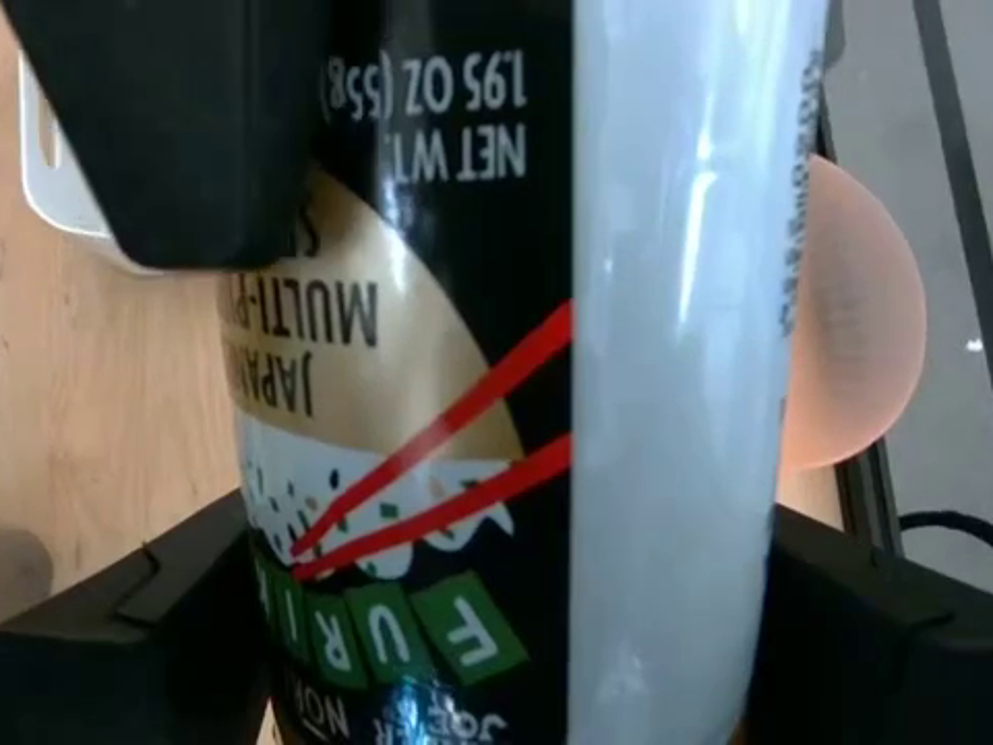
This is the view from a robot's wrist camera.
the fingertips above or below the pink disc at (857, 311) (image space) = below
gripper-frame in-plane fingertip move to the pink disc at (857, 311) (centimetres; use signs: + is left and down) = [-24, 4]
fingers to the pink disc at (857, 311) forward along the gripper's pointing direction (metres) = 0.27
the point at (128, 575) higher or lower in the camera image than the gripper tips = lower
